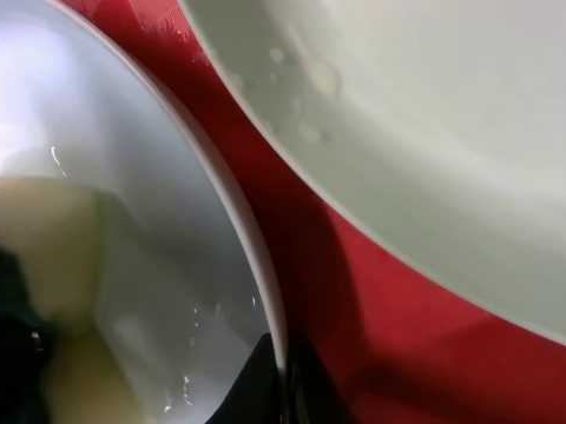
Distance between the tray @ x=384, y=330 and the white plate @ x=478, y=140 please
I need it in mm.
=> From the tray @ x=384, y=330 to the white plate @ x=478, y=140 it is 45 millimetres.
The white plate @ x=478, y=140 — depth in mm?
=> The white plate @ x=478, y=140 sits 68 millimetres from the camera.
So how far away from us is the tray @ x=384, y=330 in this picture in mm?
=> From where the picture was taken, the tray @ x=384, y=330 is about 86 millimetres away.
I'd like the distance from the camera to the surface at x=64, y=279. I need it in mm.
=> From the lens, the surface at x=64, y=279 is about 97 millimetres away.
